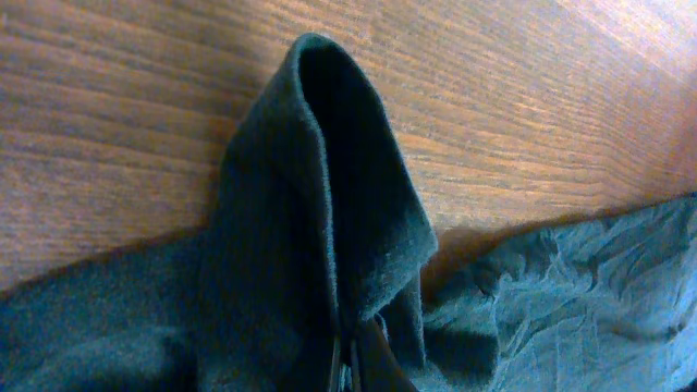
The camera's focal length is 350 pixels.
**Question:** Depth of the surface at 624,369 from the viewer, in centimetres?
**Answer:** 26.2 cm

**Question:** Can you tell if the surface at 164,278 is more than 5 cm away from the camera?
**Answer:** yes

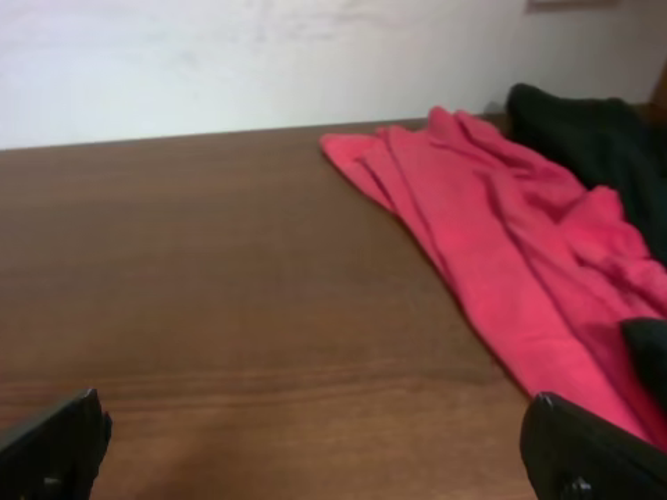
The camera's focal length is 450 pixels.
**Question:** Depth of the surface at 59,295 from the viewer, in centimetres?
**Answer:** 36.1 cm

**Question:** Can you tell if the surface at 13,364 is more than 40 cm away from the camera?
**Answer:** no

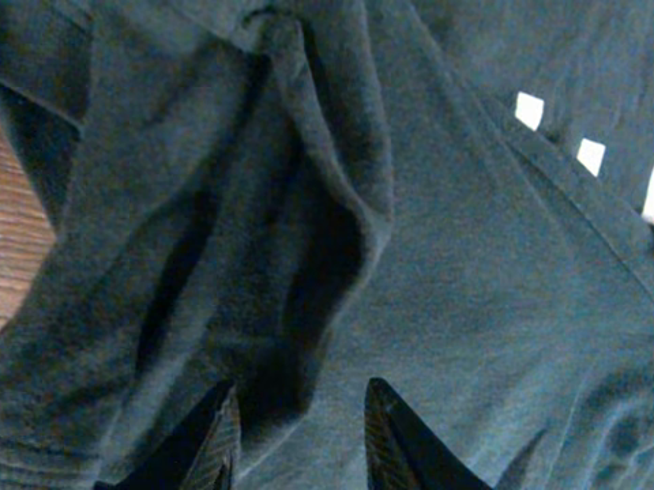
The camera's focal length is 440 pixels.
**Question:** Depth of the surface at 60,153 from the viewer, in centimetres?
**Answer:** 10.3 cm

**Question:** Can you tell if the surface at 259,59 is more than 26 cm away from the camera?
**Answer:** no

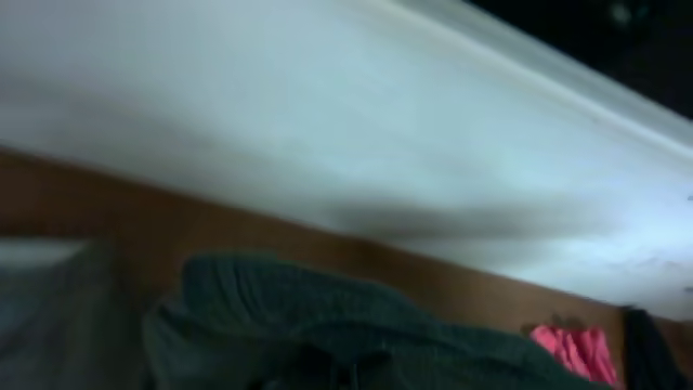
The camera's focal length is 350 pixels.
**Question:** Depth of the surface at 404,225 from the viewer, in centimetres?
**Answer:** 60.0 cm

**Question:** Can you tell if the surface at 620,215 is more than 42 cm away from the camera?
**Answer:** yes

